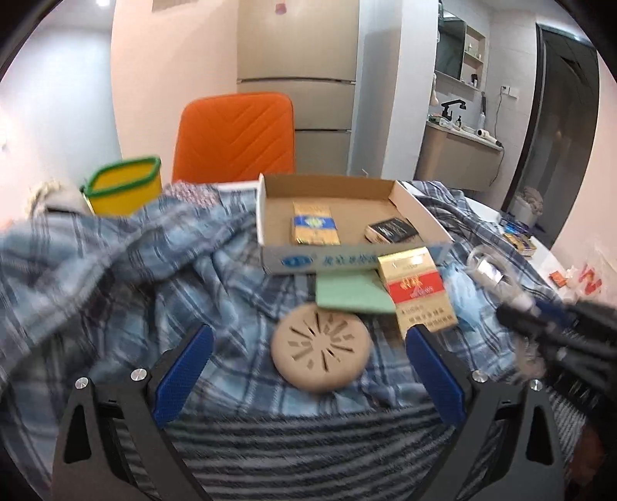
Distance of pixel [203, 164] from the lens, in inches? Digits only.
23.6
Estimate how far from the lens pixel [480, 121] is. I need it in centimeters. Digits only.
132.7
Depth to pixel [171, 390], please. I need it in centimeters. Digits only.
6.4
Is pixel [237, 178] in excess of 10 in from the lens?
yep
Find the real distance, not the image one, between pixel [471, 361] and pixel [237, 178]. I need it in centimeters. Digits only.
66.3
